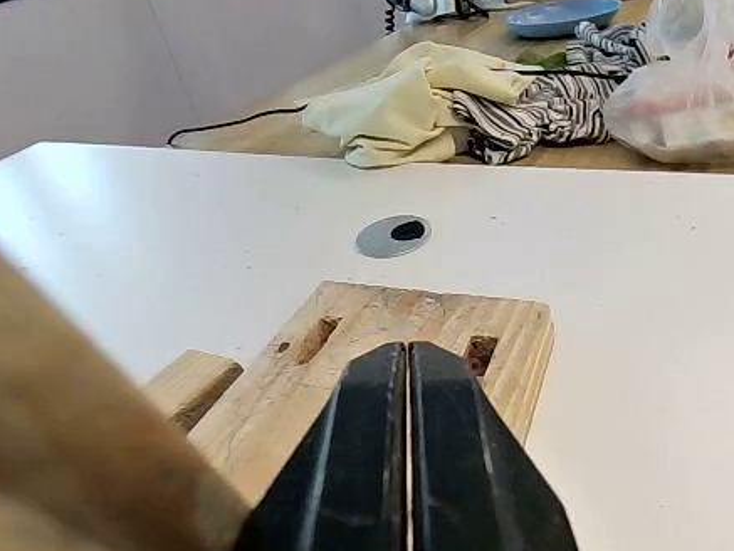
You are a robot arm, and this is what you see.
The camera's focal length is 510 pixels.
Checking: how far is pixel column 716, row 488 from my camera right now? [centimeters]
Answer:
Around 17.9 centimeters.
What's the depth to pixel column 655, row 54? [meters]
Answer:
Around 0.456 meters.
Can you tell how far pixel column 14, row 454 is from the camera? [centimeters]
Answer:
Around 5.5 centimeters.
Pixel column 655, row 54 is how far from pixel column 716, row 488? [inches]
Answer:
Around 15.9 inches.
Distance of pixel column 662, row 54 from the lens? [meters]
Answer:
Around 0.446 meters.
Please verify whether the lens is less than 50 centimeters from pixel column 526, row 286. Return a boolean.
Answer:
True
